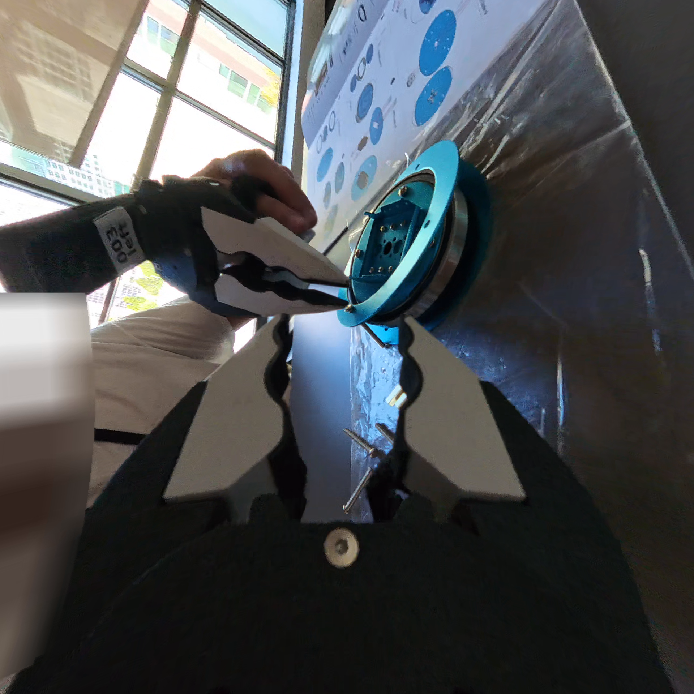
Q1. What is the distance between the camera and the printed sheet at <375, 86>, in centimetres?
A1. 27.9

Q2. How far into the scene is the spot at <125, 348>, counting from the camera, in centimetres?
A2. 36.7

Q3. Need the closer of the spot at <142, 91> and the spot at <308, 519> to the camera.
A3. spot at <308, 519>

